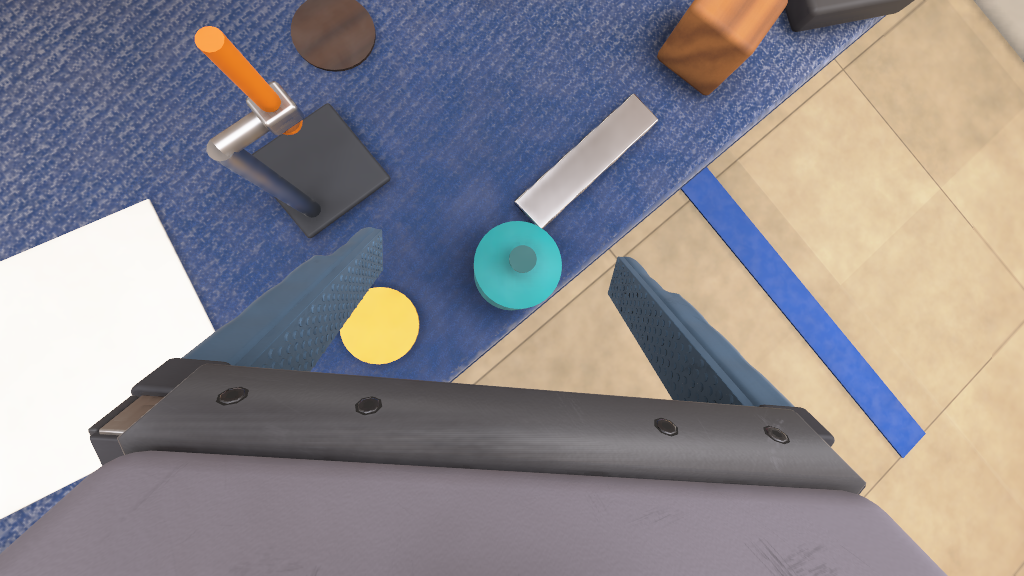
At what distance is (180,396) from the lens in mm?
66

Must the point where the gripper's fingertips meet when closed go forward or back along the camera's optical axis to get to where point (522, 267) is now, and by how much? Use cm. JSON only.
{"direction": "forward", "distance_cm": 13.9}

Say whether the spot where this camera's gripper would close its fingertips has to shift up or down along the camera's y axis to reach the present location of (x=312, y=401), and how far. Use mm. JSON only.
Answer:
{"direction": "down", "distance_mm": 35}

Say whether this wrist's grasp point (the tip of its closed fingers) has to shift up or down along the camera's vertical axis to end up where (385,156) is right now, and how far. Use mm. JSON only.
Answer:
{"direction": "up", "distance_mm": 147}

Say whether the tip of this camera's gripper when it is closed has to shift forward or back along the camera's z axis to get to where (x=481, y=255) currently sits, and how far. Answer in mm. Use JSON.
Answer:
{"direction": "forward", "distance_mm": 169}

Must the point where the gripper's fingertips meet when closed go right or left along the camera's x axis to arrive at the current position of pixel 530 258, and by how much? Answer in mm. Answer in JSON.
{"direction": "right", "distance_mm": 24}

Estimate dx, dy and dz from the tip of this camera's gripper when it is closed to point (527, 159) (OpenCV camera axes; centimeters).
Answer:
(2.6, -15.0, 26.5)

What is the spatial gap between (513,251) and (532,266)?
2.3 centimetres

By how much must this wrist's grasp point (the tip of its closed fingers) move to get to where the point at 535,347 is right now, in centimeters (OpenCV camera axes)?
(8.5, 21.3, 102.8)

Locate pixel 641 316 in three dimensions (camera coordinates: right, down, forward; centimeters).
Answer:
(6.0, 1.3, 17.0)

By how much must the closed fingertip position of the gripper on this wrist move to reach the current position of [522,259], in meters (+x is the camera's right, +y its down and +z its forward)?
(0.016, -0.013, 0.139)

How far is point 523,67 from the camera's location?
18.97 inches

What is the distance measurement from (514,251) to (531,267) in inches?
0.86

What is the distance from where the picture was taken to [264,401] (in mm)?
67

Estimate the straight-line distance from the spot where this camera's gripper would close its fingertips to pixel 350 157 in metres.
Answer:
0.33

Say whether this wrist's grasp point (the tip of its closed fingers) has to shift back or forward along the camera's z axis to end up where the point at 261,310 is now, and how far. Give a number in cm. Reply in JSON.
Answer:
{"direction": "back", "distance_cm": 9.6}

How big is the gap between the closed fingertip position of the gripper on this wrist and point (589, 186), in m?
0.31

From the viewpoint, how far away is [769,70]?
51.8 cm

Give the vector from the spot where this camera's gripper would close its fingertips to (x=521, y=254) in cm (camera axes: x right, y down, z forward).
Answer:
(1.5, -1.7, 14.0)

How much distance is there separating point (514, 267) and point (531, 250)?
0.075 ft
